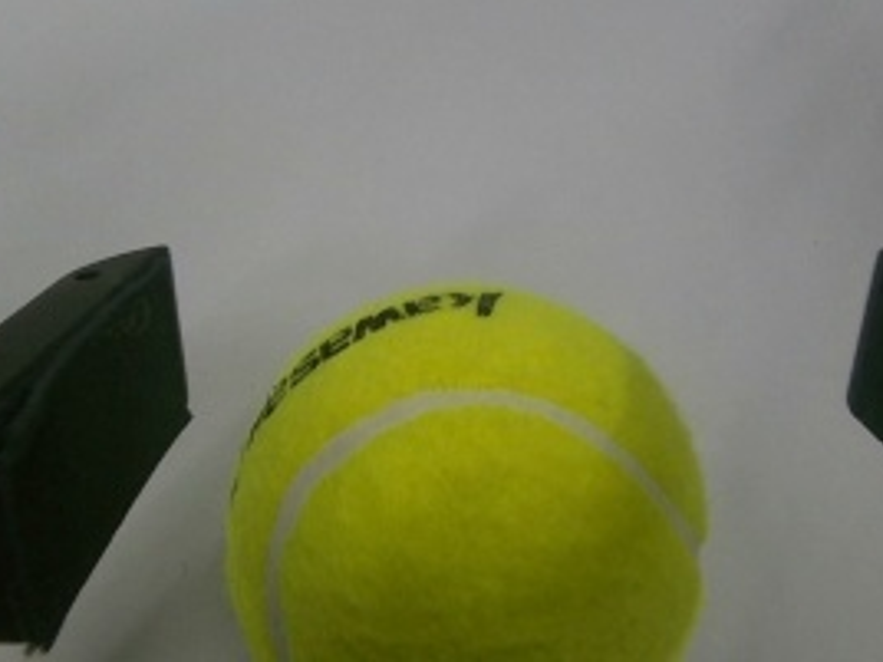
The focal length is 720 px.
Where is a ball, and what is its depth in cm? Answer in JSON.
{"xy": [469, 479], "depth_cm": 7.7}
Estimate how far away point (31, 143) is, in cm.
15.7
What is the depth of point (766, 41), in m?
0.233
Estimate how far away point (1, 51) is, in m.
0.166
